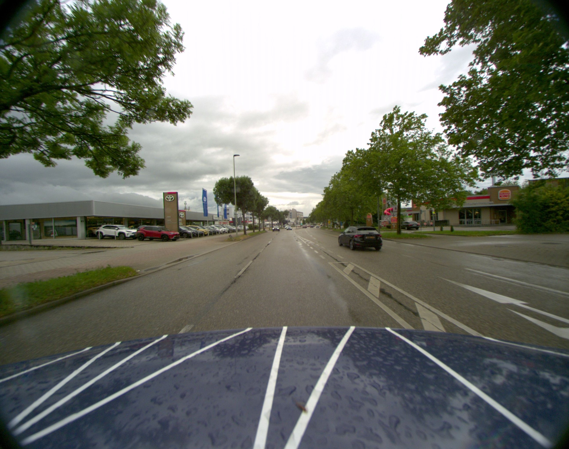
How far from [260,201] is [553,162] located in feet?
125

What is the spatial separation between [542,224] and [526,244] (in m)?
7.64

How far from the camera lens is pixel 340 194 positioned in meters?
36.0

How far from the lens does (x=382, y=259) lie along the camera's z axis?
9586 mm

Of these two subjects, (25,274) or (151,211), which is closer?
(25,274)

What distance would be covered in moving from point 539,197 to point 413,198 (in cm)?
972

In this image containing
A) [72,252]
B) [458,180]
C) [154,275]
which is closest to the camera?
[154,275]

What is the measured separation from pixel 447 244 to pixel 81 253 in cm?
2517

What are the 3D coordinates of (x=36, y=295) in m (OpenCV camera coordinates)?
(-5.61, 1.54, 4.50)

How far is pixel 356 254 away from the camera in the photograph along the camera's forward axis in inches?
431

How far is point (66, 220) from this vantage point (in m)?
21.4

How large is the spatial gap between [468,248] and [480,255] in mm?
3161

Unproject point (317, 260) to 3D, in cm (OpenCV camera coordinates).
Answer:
(147, 158, 931)

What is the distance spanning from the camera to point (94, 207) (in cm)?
2028

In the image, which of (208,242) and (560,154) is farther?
(208,242)

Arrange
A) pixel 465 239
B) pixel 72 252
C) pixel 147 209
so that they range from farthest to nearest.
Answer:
pixel 147 209, pixel 465 239, pixel 72 252

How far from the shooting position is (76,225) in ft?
69.5

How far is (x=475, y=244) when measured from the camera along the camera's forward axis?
1351 centimetres

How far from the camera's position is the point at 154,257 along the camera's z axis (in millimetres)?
11423

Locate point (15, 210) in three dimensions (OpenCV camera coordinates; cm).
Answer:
(-2843, -168, 2106)

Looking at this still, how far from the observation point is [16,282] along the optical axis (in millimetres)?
6548

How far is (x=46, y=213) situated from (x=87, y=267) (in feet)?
65.5

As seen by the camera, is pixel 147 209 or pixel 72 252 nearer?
pixel 72 252
